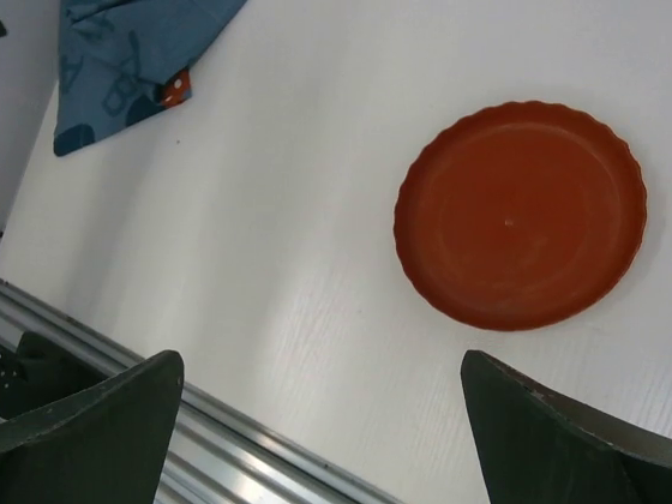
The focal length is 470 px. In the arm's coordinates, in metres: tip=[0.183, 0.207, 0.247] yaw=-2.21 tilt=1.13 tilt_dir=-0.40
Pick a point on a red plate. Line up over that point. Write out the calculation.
Red plate: pixel (520, 216)
Going straight down, the gripper lands at: (457, 375)
Offset right in the image ≈ 0.053 m
Offset up in the image ≈ 0.117 m
Image right, in the arm's axes = (cos(yaw), sin(yaw)) = (cos(-2.21), sin(-2.21)) = (-0.597, -0.803)
Image up, in the arm's axes = (-sin(yaw), cos(yaw)) = (0.803, -0.597)
Move = offset right · image right + offset up · image up = 0.053 · (-0.597, -0.803) + 0.117 · (0.803, -0.597) = (0.062, -0.112) m
New position = tip + move = (0.183, 0.207) + (0.062, -0.112) = (0.245, 0.095) m
Length of the move = √(0.062² + (-0.112)²) = 0.128 m
Lined up already (within 0.02 m)? 0.128 ≥ 0.02, so no
